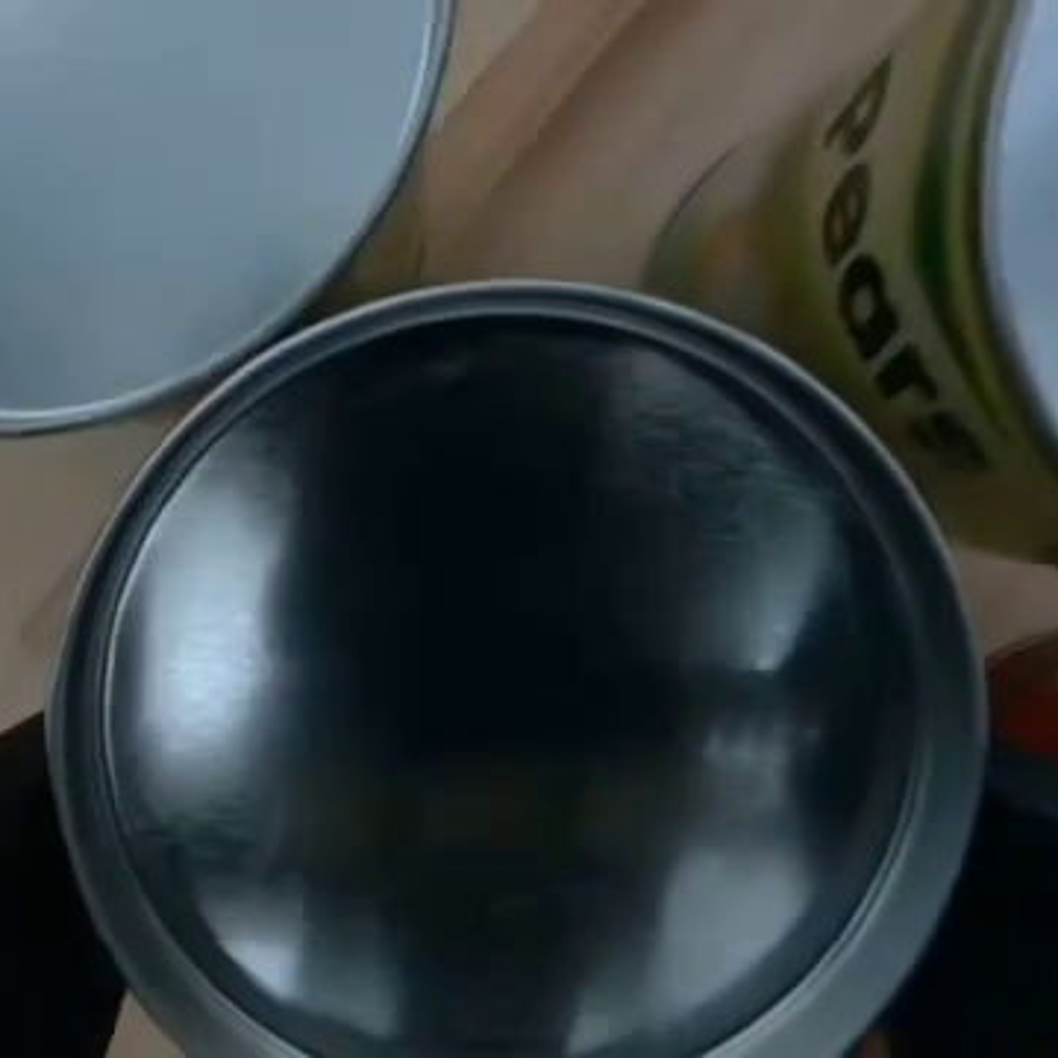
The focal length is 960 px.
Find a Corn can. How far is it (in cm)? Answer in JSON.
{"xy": [518, 677], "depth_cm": 7.2}
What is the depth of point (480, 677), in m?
0.072
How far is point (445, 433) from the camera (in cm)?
7.1
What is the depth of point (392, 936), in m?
0.072
